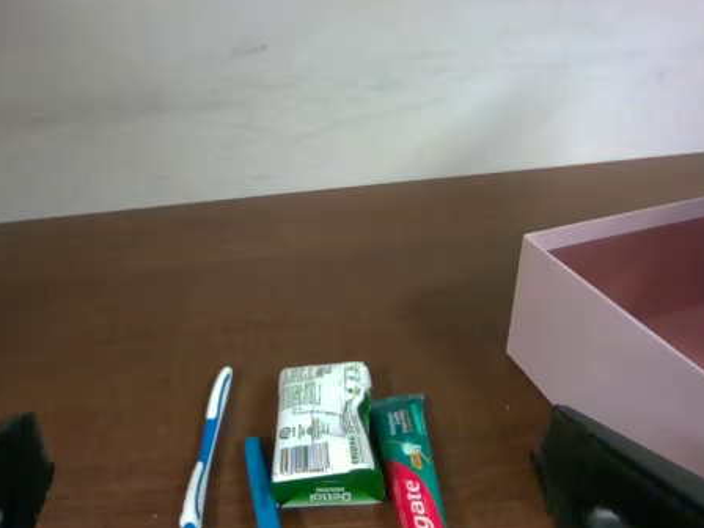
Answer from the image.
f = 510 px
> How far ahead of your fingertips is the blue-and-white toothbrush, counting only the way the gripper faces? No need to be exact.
10 cm
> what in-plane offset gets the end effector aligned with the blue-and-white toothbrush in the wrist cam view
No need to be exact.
left 5 cm, down 16 cm
